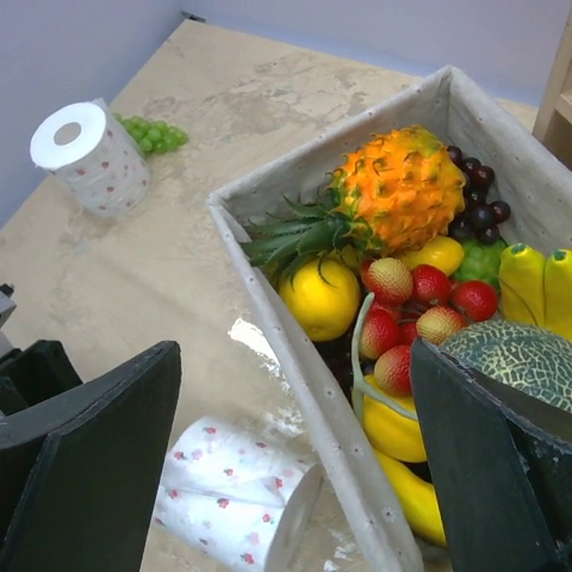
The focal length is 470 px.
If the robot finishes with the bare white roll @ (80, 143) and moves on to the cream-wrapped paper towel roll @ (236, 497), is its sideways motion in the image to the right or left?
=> right
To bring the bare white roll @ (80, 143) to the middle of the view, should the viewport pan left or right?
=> left
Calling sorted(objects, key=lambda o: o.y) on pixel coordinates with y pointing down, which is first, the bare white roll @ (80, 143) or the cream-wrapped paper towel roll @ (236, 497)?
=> the bare white roll
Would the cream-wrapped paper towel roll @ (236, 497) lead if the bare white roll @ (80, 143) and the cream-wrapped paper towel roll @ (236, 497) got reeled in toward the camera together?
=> yes
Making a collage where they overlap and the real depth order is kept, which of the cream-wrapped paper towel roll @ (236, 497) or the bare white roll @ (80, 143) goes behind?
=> the bare white roll
